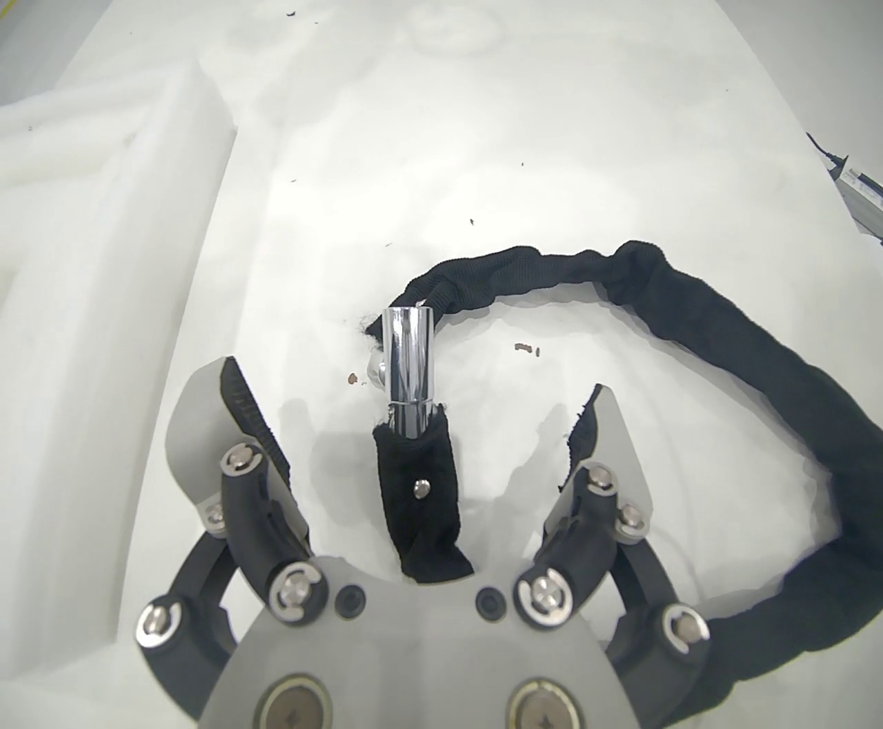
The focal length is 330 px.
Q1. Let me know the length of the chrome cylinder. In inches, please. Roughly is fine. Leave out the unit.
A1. 2

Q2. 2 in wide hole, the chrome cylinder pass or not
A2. Yes

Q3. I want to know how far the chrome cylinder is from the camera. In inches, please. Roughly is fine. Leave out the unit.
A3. 5

